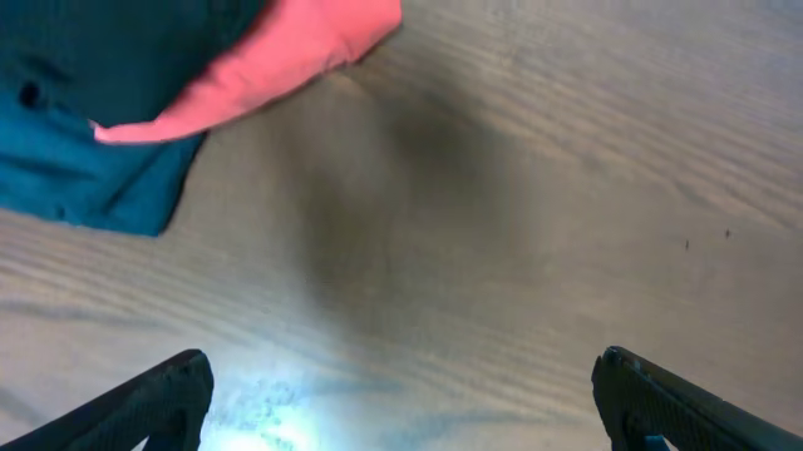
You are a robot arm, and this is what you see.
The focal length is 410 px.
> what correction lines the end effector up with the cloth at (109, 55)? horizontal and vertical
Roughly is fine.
13 centimetres left and 6 centimetres up
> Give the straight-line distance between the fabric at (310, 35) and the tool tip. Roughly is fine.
21 centimetres
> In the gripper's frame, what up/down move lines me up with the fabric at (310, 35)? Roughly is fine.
7 centimetres up
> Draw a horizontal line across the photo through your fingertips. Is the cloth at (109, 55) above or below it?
above
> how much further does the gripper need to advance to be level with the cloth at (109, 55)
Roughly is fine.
12 centimetres
